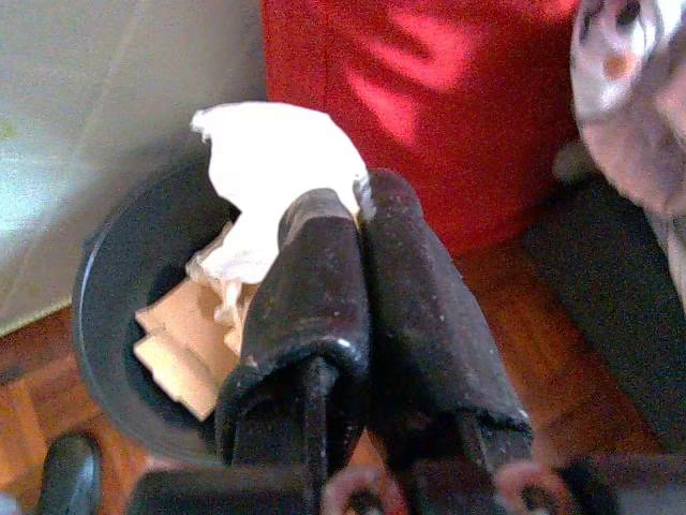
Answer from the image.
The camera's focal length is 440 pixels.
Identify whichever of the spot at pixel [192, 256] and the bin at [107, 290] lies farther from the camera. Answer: the spot at pixel [192, 256]
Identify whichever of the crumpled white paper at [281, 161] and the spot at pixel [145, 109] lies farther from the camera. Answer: the spot at pixel [145, 109]
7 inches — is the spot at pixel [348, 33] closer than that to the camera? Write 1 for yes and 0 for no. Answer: 0
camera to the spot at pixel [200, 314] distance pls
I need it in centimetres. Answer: ~47.5 centimetres
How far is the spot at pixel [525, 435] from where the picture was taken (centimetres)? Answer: ~6.0 centimetres
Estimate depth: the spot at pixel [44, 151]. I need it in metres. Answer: ~0.393 metres
